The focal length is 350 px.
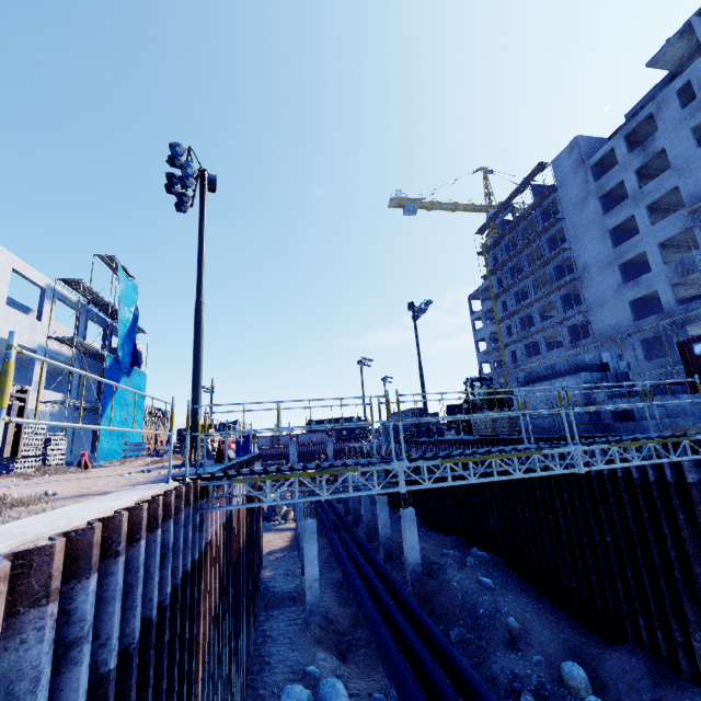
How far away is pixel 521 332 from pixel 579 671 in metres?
46.0

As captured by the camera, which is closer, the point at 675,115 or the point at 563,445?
the point at 563,445

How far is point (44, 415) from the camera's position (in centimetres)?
1529

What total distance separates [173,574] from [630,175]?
46807 mm

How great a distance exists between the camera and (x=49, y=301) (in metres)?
22.5

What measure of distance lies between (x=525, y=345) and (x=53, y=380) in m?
54.0

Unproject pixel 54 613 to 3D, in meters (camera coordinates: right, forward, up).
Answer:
(-1.89, 2.23, -1.68)

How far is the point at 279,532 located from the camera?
31594 mm

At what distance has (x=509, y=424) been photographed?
1794 centimetres

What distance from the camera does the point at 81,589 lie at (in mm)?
2598

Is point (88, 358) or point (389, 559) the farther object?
point (88, 358)

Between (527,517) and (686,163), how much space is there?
3436cm

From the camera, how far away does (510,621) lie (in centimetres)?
1266

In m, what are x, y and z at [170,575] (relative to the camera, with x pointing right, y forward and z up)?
(-2.30, 4.46, -2.87)

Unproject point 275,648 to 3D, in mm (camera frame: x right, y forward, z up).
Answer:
(-3007, 14047, -11962)

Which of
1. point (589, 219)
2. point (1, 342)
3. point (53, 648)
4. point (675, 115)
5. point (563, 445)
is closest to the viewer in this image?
point (53, 648)

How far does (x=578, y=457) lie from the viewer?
7.51 m

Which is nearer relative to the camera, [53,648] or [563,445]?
[53,648]

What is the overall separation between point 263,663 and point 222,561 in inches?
326

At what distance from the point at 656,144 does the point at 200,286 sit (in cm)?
4194

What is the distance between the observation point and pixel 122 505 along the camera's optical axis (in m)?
3.89

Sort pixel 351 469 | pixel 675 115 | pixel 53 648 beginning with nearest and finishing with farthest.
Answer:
pixel 53 648
pixel 351 469
pixel 675 115

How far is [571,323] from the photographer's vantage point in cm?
4197
